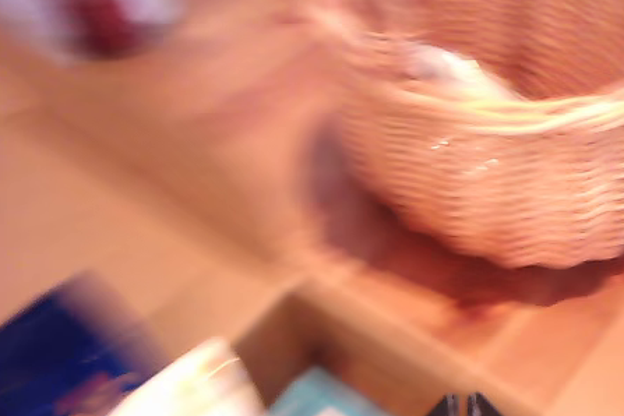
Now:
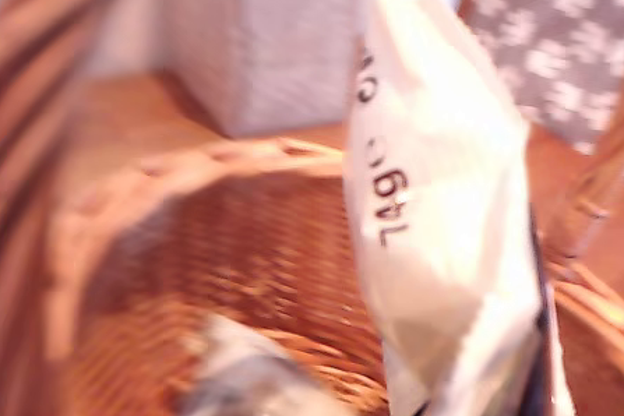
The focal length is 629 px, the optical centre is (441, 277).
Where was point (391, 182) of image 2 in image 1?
out of view
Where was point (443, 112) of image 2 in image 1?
out of view
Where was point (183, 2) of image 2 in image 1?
out of view
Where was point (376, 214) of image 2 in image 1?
out of view
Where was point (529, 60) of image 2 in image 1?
out of view
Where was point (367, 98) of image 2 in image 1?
out of view
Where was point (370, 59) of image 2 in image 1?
out of view
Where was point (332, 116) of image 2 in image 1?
out of view
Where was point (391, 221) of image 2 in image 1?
out of view
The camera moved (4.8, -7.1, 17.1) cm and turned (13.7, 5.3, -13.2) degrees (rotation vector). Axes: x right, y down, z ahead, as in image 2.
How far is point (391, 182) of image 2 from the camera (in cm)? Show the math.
Same point in image 1: out of view, so can't triangulate
Estimated depth ≈ 10.0 cm
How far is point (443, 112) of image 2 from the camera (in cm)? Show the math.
Same point in image 1: out of view, so can't triangulate
Estimated depth ≈ 9.7 cm
